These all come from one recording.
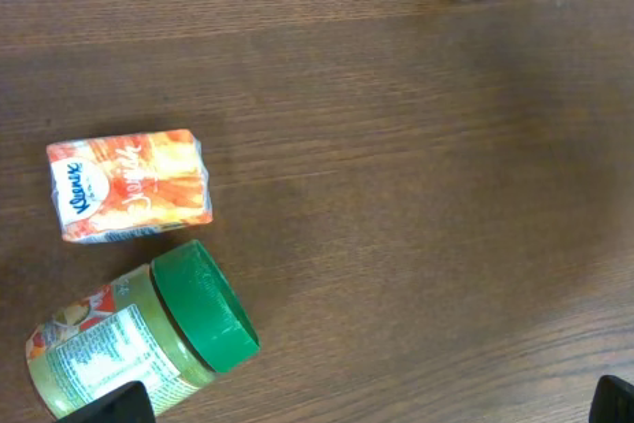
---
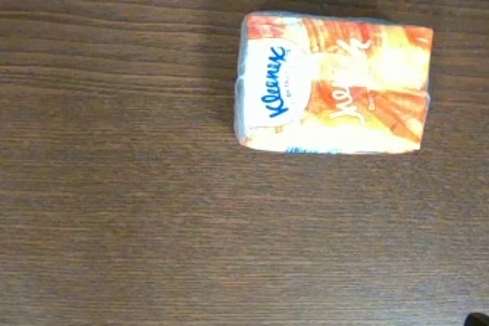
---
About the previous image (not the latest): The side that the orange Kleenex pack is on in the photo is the left.
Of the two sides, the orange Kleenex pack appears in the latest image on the right.
